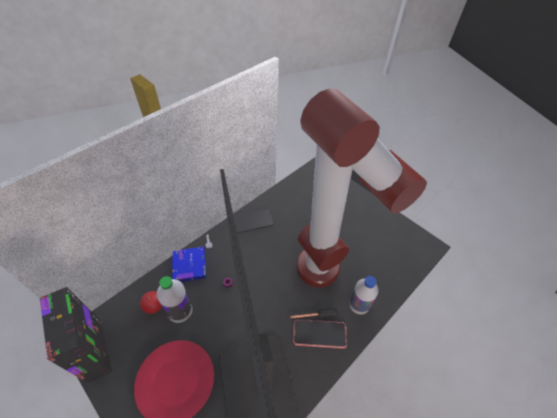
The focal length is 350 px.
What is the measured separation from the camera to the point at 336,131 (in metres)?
0.591

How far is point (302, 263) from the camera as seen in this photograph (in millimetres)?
1061

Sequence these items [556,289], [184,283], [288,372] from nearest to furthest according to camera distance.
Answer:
[288,372] → [184,283] → [556,289]

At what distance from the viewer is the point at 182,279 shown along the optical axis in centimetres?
103.7

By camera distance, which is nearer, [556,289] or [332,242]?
[332,242]

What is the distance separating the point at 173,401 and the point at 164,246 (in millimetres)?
724

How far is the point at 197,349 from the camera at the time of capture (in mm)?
911

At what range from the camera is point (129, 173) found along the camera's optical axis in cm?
111.0

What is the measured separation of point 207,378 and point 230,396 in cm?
7.2

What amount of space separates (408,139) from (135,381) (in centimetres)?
249.9

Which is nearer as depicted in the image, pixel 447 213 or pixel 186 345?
pixel 186 345

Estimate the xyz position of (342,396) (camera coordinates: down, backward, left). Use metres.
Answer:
(0.847, -1.562, -0.289)

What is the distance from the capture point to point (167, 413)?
824 mm

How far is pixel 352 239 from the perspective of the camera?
1.164 meters

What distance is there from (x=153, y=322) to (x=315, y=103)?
0.743 m

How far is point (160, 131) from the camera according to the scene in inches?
43.37

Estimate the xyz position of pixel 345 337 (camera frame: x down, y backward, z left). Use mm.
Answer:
(352, -949, -183)

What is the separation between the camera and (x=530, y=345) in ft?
5.667

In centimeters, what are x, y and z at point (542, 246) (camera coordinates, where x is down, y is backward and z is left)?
(23.0, -210.2, -160.5)

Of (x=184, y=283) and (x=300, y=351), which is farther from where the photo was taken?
(x=184, y=283)

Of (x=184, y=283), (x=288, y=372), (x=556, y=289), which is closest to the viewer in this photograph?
(x=288, y=372)

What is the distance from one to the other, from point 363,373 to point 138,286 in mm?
1143

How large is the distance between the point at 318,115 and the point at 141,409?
30.80 inches
